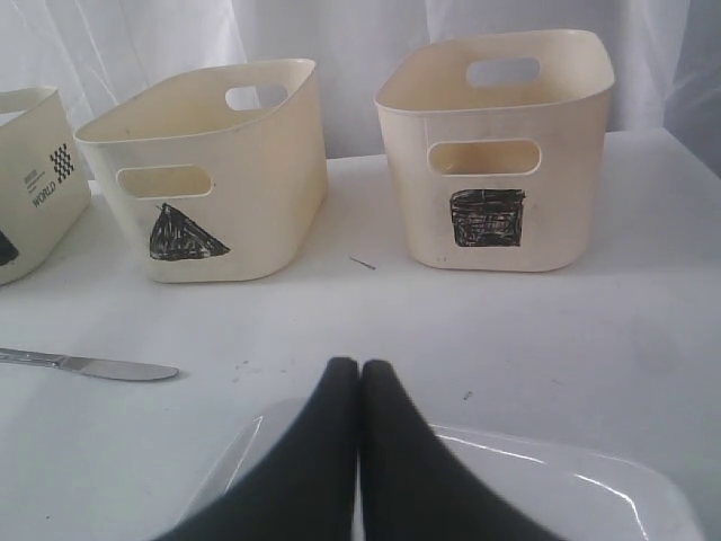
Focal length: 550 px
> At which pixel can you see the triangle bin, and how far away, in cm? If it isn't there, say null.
[260, 225], 51.9 centimetres
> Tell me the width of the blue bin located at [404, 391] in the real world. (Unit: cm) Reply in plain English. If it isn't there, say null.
null
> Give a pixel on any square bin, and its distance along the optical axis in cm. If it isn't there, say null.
[563, 215], 45.2 centimetres
